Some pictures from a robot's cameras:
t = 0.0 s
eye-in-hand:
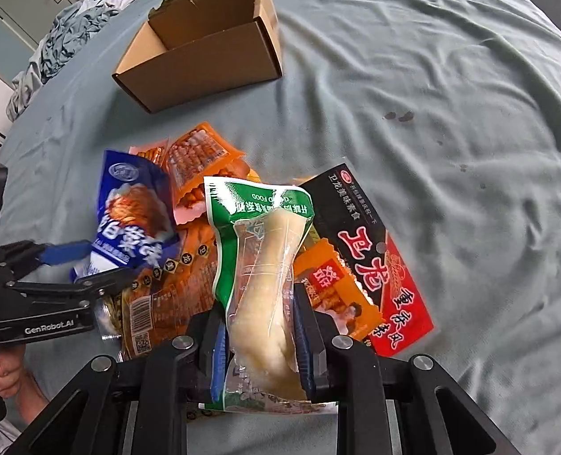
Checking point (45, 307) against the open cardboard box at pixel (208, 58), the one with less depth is point (45, 307).
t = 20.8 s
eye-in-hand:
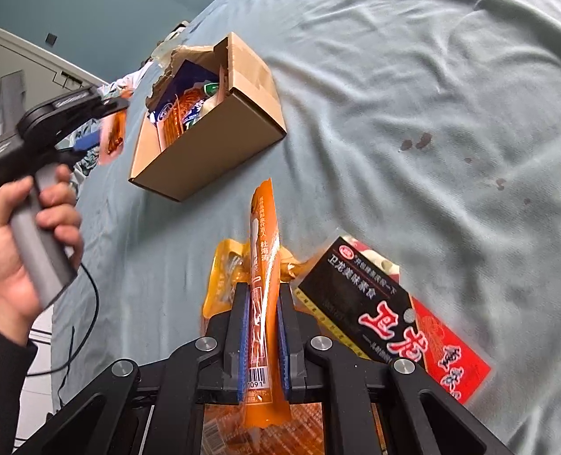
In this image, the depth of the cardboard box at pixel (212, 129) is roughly twenty-four centimetres.
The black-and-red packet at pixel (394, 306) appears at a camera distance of fourteen centimetres.
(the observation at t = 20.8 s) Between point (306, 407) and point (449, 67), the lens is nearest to point (306, 407).
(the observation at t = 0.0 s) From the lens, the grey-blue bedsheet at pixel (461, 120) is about nineteen centimetres away.
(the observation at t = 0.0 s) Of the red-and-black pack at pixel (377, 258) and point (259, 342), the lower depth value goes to point (259, 342).
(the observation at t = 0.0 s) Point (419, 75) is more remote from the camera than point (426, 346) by six centimetres.
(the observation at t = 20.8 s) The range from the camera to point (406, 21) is twenty centimetres.
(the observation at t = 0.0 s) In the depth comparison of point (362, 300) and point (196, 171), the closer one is point (362, 300).
